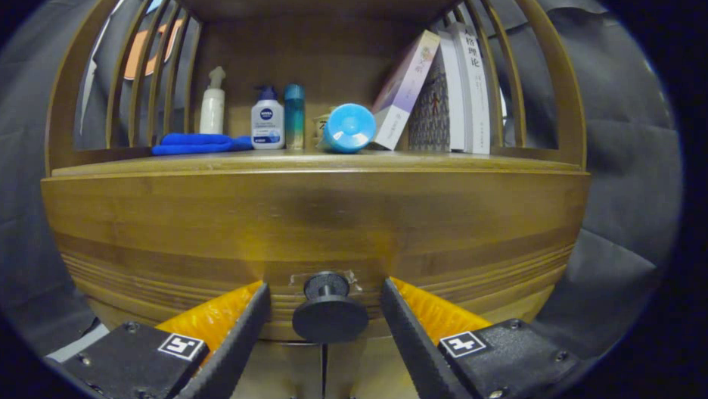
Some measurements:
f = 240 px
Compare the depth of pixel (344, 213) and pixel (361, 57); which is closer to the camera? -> pixel (344, 213)
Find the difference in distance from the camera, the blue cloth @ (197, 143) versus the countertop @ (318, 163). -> 0.164 meters
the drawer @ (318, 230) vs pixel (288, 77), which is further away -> pixel (288, 77)
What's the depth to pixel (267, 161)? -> 0.119 meters
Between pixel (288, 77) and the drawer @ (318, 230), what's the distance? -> 0.424 meters
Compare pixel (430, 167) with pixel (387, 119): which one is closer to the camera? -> pixel (430, 167)
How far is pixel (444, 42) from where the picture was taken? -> 0.294 meters
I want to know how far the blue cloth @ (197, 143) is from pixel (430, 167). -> 0.315 meters
